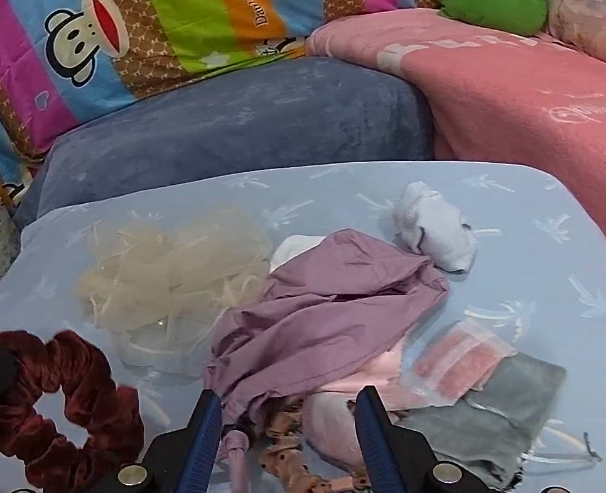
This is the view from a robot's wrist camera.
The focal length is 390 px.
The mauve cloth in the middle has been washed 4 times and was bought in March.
Quick one: depth of the grey pouch @ (x=493, y=419)? Reply in plain English.
The distance from the camera to the grey pouch @ (x=493, y=419) is 17.4 centimetres.
How far is the white-blue sock @ (x=439, y=227) from where the picture was taken? Reply in plain English.
The white-blue sock @ (x=439, y=227) lies at roughly 25.8 centimetres from the camera.
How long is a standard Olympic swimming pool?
50 metres
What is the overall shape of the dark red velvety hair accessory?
A ruffled ring
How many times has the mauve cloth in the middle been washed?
It has been washed 4 times.
I need to know which is nearer the camera, the surface at (x=50, y=384) or the pink blanket @ (x=599, y=149). Reply in plain English.
Looking at the surface at (x=50, y=384) and the pink blanket @ (x=599, y=149), what sits nearer the lens is the surface at (x=50, y=384).
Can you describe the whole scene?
A gripper reaches over a pale blue surface holding a loose pile of fabric items, including a mauve cloth, a beige sheer piece and several smaller bundles. Behind it are a blue-grey cushioned piece, a colourful fabric with a cartoon monkey, and a pink blanket.
Give an estimate of the distance between the pink blanket @ (x=599, y=149) and the purple cloth bag @ (x=323, y=312). Reply in plain English.
Between the pink blanket @ (x=599, y=149) and the purple cloth bag @ (x=323, y=312), the distance is 39.7 centimetres.
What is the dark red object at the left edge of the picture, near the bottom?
It is a velvety scrunchie.
